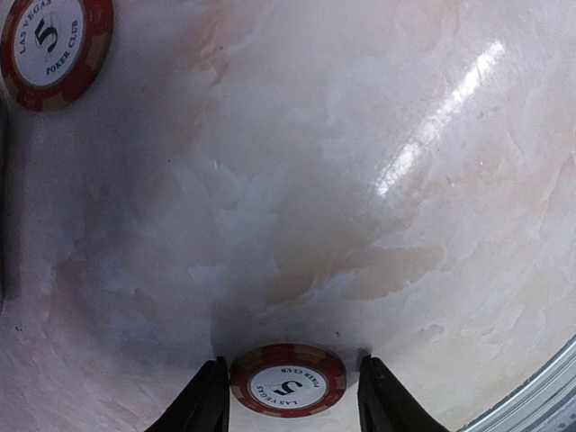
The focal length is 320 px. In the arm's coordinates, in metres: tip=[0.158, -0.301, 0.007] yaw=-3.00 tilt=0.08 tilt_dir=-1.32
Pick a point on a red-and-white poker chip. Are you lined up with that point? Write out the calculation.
Red-and-white poker chip: pixel (286, 380)
Where the gripper would land: (292, 373)
Error right in the image ≈ -0.001 m
Error up in the image ≈ -0.002 m
Image right, in the arm's axes = (cos(yaw), sin(yaw)) = (cos(-3.00), sin(-3.00)) = (-0.990, -0.141)
Image up, in the arm's axes = (-sin(yaw), cos(yaw)) = (0.141, -0.990)
Move = error right × image right + error up × image up = -0.001 × (-0.990, -0.141) + (-0.002) × (0.141, -0.990) = (0.001, 0.002) m
Target = tip + move = (0.158, -0.301) + (0.001, 0.002) = (0.159, -0.299) m
Distance to move = √(0.001² + 0.002²) = 0.002 m
Lined up (within 0.02 m)? 0.002 < 0.02, so yes
